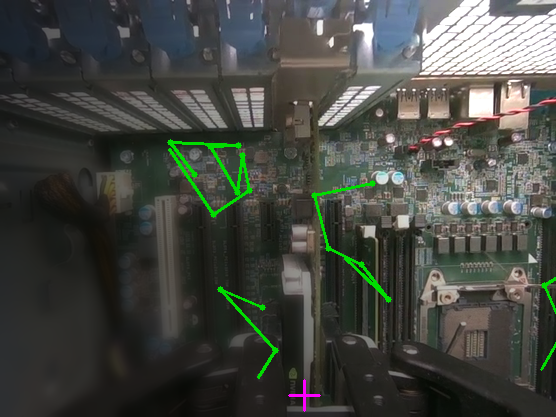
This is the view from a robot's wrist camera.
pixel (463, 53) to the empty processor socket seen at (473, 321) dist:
17 centimetres
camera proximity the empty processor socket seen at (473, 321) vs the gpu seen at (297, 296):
the gpu
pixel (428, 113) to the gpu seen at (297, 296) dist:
14 centimetres
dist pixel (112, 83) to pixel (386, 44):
8 centimetres
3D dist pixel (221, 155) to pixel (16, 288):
12 centimetres
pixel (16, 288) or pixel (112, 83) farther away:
pixel (16, 288)
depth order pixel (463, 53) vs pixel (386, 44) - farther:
pixel (463, 53)
